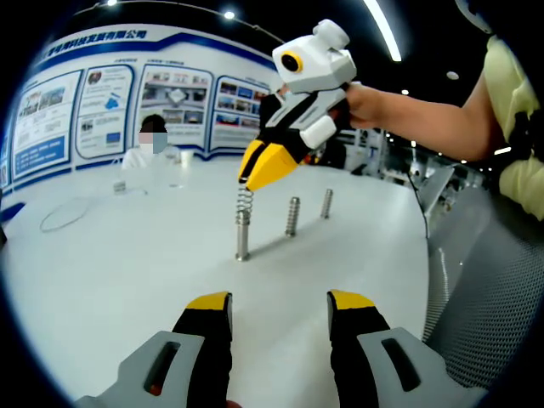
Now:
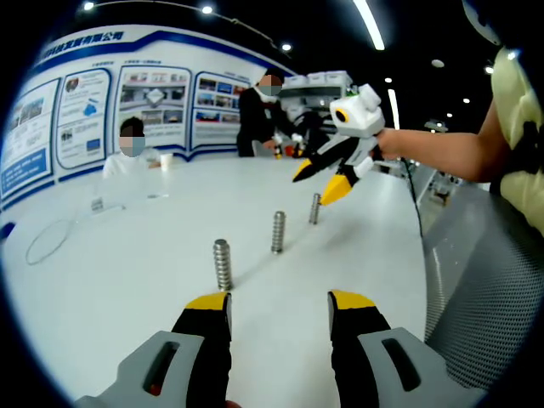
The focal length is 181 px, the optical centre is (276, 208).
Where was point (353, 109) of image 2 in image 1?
moved
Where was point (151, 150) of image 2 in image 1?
[171, 148]
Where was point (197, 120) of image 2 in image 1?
[217, 122]
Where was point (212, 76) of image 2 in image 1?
[233, 81]
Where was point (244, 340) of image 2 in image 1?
[255, 301]
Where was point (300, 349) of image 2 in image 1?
[306, 313]
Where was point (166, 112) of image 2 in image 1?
[186, 112]
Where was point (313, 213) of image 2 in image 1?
[325, 207]
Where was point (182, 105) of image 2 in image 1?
[203, 107]
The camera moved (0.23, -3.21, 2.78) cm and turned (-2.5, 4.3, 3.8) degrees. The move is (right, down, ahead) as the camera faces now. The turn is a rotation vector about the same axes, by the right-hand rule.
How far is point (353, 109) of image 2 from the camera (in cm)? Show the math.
In image 1: it moved, so can't triangulate
Depth ≈ 21.5 cm
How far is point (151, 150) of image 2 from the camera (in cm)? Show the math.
In image 1: (171, 148)
Lens distortion: too large to triangulate
Depth ≈ 108.1 cm
